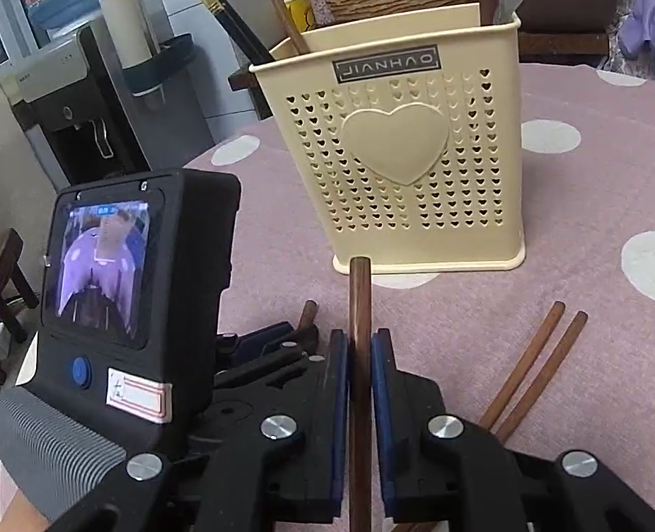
Depth-wise, the spot at pixel 49,499 or the heart at 395,158: which comes first?
Answer:
the spot at pixel 49,499
What distance is the spot at pixel 605,145 from the camera at? No need to be exact.
Answer:
roughly 33 cm
What distance is the spot at pixel 236,385 from the camera at? No need to be exact.
Answer:
roughly 17 cm
What's nearer the camera in this picture, the spot at pixel 636,142 or the spot at pixel 5,176?
Answer:
the spot at pixel 636,142
Of the spot at pixel 523,493 and the spot at pixel 653,279, which sits deeper in the scene?
Answer:
the spot at pixel 653,279
